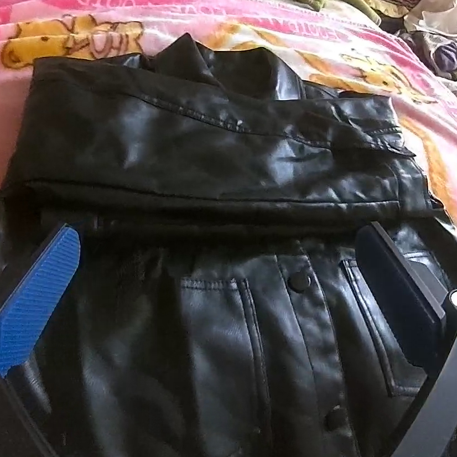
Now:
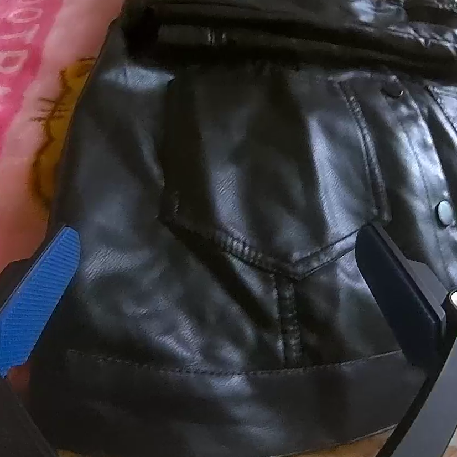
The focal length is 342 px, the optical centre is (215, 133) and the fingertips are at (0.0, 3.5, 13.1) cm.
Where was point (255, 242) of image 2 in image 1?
out of view
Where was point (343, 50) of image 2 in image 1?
[251, 229]
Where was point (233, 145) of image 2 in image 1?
[115, 375]
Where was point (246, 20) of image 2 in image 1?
[138, 206]
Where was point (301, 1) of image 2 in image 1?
[209, 164]
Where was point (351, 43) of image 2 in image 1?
[260, 222]
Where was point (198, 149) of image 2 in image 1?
[80, 381]
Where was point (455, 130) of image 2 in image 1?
[365, 317]
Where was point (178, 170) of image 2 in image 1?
[61, 402]
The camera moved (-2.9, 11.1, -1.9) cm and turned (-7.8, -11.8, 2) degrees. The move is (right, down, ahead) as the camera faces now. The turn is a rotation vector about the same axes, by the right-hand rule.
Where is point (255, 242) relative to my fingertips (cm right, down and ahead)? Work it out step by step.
Same point in image 1: out of view, so can't triangulate
Estimated depth ≈ 15.7 cm
Right of the camera ≈ 2.0 cm
Down from the camera ≈ 5.2 cm
Offset = (right, down, depth) − fingertips = (2.0, 5.2, 15.7) − (0.0, 3.5, 13.1) = (2.0, 1.7, 2.6) cm
Is that point where the fingertips would close? no
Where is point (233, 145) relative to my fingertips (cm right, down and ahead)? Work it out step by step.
Same point in image 1: (115, 375)
Lens distortion: too large to triangulate
Estimated depth ≈ 19.6 cm
Right of the camera = (x − centre x) × depth / focal length = (233 − 215) × 19.6 / 342 = 1.0 cm
Down from the camera = (y − centre y) × depth / focal length = (145 − 133) × 19.6 / 342 = 0.7 cm
Offset = (right, down, depth) − fingertips = (1.0, 0.7, 19.6) − (0.0, 3.5, 13.1) = (1.0, -2.8, 6.5) cm
Is that point where the fingertips would close? no
